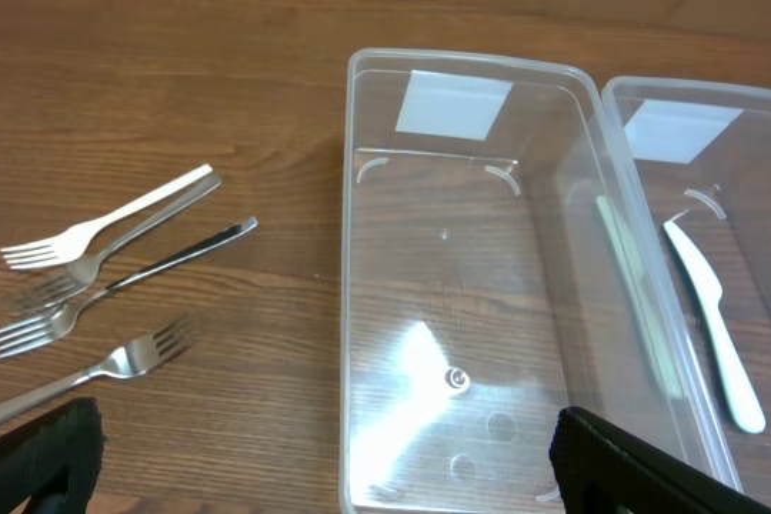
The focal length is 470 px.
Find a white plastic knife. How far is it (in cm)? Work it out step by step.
Pixel: (736, 383)
Edge pixels: (683, 232), (756, 433)
Apparent size = √((756 − 683)² + (433 − 232)²) = 214 px
Actual size ≈ 16.2 cm
Depth = focal length × actual size ÷ apparent size = 470 × 16.2 ÷ 214 = 35.6 cm
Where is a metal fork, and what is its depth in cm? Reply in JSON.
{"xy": [136, 357], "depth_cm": 31.5}
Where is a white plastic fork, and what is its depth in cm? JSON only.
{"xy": [60, 249], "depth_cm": 34.8}
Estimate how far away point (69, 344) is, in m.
0.32
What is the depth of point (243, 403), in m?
0.31
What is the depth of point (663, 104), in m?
0.36
